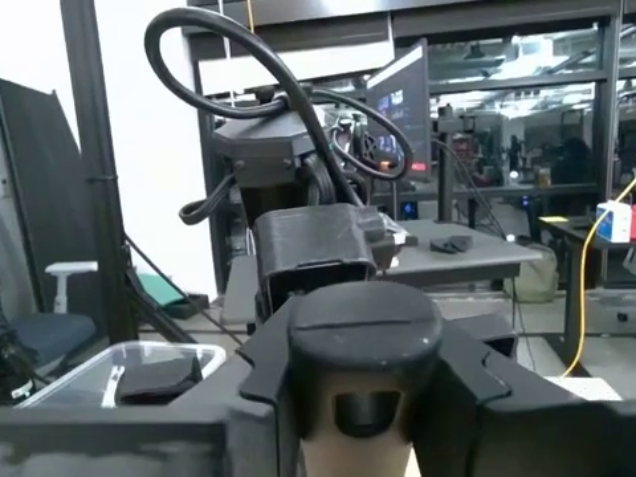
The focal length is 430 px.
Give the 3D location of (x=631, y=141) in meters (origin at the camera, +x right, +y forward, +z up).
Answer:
(2.436, 3.334, 0.758)

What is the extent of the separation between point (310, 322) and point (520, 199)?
12.845ft

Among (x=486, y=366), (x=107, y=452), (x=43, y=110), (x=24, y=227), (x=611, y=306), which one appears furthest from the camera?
(x=611, y=306)

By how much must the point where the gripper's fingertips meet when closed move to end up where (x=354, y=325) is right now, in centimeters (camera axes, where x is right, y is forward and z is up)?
(-0.2, -3.3, 0.3)

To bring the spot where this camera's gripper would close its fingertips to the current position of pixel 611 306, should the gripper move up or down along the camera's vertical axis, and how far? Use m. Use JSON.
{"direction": "down", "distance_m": 0.496}

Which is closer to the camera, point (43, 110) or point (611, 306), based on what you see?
point (43, 110)

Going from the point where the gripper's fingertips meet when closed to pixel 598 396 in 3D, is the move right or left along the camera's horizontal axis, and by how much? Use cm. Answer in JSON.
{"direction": "right", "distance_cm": 42.5}

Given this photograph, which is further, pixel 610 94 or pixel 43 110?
pixel 610 94

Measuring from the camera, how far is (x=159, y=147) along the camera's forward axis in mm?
3375

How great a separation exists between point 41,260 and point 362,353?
2856mm

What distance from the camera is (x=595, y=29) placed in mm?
3583

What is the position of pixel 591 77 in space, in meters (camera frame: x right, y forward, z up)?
(2.267, 3.549, 1.335)

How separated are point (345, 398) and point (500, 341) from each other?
0.16 meters

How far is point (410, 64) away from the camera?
1.31 metres

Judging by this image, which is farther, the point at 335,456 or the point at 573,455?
the point at 335,456

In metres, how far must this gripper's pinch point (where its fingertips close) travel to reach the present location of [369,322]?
0.03

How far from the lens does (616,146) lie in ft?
11.09

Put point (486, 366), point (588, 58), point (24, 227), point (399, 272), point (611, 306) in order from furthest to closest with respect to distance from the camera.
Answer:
point (588, 58)
point (611, 306)
point (24, 227)
point (399, 272)
point (486, 366)

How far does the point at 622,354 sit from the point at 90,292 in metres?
3.22

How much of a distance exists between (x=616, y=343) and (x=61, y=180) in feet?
12.35

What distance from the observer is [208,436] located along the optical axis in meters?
0.04

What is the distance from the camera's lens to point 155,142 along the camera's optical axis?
11.027 feet

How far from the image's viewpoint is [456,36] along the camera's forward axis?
3.73 metres

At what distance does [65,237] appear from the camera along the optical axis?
264.7 cm

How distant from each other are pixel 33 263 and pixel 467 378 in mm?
2847

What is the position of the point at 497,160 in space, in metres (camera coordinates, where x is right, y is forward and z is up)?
(1.598, 3.828, 0.691)

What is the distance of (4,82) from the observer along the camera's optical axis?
2420mm
